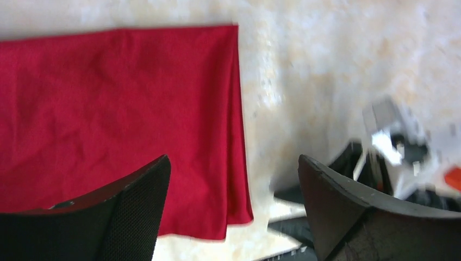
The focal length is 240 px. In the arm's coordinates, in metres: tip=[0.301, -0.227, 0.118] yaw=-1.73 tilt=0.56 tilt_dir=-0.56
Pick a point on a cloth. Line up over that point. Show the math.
Cloth: pixel (119, 97)
Where the gripper would land: (211, 115)
Gap right in the picture: about -0.085 m
Gap up in the picture: about 0.023 m
Picture right, in the arm's axes = (cos(yaw), sin(yaw)) = (cos(-1.73), sin(-1.73)) = (-0.159, -0.987)
Picture up, in the arm's axes = (-sin(yaw), cos(yaw)) = (0.987, -0.159)
Move = gap right * picture right + gap up * picture up = -0.085 * (-0.159, -0.987) + 0.023 * (0.987, -0.159) = (0.036, 0.080) m
New position = tip + move = (0.301, -0.227) + (0.036, 0.080) = (0.337, -0.147) m
Distance to move = sqrt(0.036^2 + 0.080^2) = 0.088 m
Already lined up (within 0.02 m)? 0.088 >= 0.02, so no
